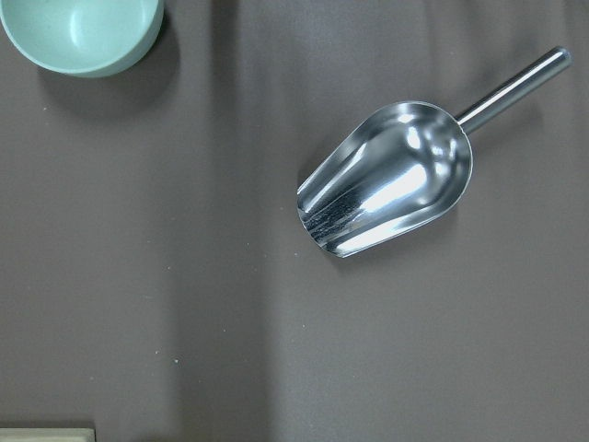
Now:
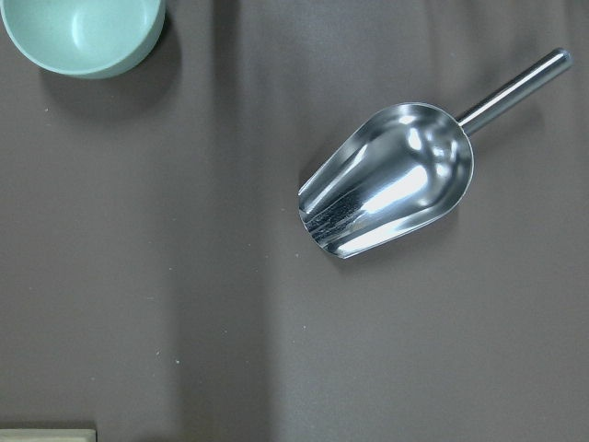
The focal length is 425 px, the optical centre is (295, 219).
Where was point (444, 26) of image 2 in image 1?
[443, 24]
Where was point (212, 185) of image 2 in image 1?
[210, 184]
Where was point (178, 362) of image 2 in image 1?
[176, 361]
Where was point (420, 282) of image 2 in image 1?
[419, 281]
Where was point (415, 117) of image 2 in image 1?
[414, 116]
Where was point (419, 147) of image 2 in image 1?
[418, 146]
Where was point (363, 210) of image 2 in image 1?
[361, 209]
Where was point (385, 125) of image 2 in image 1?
[384, 124]
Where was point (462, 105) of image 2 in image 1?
[461, 104]
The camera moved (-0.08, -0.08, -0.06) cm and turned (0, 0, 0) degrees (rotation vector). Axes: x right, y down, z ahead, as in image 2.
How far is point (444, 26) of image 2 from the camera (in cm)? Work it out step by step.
Match in image 1: (443, 24)
Lens distortion: small
Corrected for the turn = (443, 24) rotated by (0, 0, 0) degrees = (443, 24)
Disparity in y = 24 - 26 = -2 px, too small to triangulate
Depth ≈ 38.2 cm
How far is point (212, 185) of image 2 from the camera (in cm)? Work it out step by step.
Match in image 1: (210, 184)
Lens distortion: small
Corrected for the turn = (210, 184) rotated by (0, 0, 0) degrees = (210, 184)
Disparity in x = 210 - 212 = -2 px, too small to triangulate
Depth ≈ 38.7 cm
